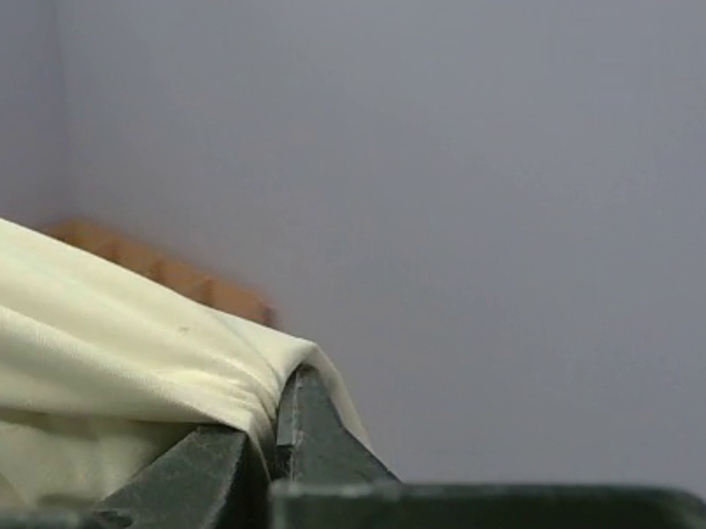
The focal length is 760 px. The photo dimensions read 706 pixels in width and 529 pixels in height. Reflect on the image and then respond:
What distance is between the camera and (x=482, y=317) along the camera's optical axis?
0.76m

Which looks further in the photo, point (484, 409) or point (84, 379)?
point (484, 409)

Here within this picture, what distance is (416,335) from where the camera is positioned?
807 millimetres

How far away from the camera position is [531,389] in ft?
2.48

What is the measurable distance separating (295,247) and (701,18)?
0.46m

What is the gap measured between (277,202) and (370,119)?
0.514 feet

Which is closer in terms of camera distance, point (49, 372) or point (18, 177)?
point (49, 372)

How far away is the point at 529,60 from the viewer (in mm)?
654

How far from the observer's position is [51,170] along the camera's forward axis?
38.83 inches

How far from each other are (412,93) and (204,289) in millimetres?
365

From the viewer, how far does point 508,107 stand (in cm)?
67.8

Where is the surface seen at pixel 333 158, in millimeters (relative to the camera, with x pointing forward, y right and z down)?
(790, -21, -109)

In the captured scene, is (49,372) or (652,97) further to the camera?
(652,97)

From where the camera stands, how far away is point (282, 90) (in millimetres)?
796

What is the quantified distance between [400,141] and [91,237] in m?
0.49

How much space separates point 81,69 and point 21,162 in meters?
0.14

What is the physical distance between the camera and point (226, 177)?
2.871ft

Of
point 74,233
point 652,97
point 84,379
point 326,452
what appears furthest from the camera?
point 74,233

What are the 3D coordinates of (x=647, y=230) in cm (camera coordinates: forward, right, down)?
(65.1, 24.6, -2.8)

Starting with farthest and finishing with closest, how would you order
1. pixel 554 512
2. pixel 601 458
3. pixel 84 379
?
pixel 601 458, pixel 84 379, pixel 554 512

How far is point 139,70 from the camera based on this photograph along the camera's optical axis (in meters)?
0.89

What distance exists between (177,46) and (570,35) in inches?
17.24

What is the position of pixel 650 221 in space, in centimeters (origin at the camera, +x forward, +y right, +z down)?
(64.7, 24.8, -3.5)
